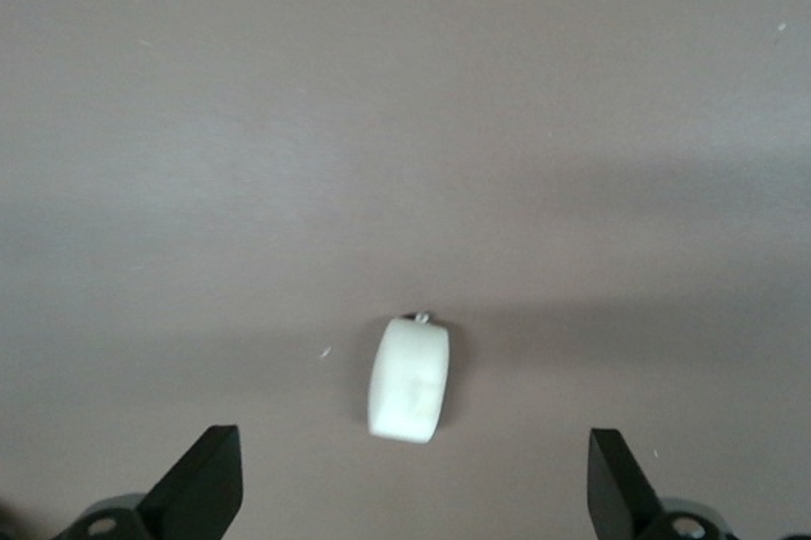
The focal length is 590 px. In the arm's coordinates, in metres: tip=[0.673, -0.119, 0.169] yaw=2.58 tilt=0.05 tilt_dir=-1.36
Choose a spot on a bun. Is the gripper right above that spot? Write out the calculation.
Bun: pixel (410, 383)
Where the gripper would land: (441, 344)
Offset right in the picture ≈ -0.016 m
Offset up in the picture ≈ -0.018 m
Picture right, in the arm's axes = (cos(yaw), sin(yaw)) = (cos(2.58), sin(2.58)) = (-0.846, 0.533)
Picture up, in the arm's axes = (-sin(yaw), cos(yaw)) = (-0.533, -0.846)
Move = offset right × picture right + offset up × picture up = -0.016 × (-0.846, 0.533) + (-0.018) × (-0.533, -0.846) = (0.023, 0.007) m
Target = tip + move = (0.673, -0.119) + (0.023, 0.007) = (0.696, -0.112) m
Length of the move = √(0.023² + 0.007²) = 0.024 m
Lined up (within 0.02 m)? 0.024 ≥ 0.02, so no
